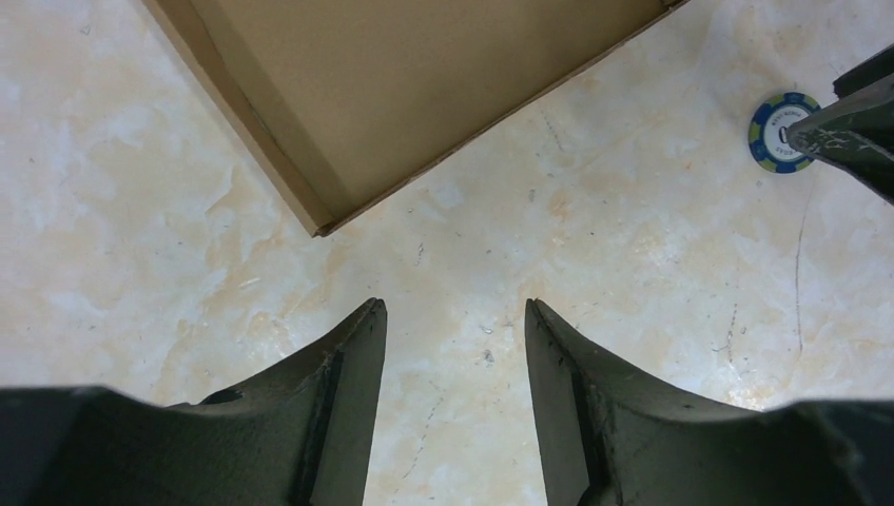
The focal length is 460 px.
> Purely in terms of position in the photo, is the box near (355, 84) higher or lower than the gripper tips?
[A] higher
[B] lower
A
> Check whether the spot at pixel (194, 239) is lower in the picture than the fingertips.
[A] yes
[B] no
B
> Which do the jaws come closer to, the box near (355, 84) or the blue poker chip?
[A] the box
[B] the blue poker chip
A
